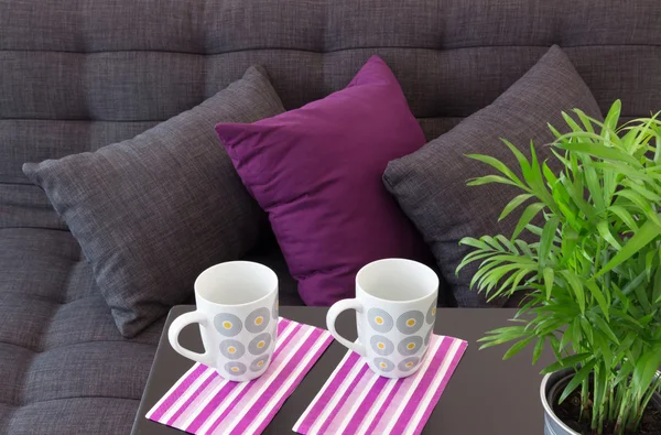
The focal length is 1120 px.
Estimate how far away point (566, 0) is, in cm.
196.8
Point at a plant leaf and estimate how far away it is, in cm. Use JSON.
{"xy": [496, 165], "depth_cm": 100.4}
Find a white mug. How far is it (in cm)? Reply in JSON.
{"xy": [391, 315], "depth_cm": 121.2}
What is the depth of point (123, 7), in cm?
197.9
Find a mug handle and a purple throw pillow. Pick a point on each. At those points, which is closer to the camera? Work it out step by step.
Mug handle: pixel (334, 317), depth ≈ 123.7 cm
Purple throw pillow: pixel (333, 180), depth ≈ 171.6 cm
Compare the depths: 123.7 < 171.6
Closer: mug handle
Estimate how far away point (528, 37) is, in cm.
199.2
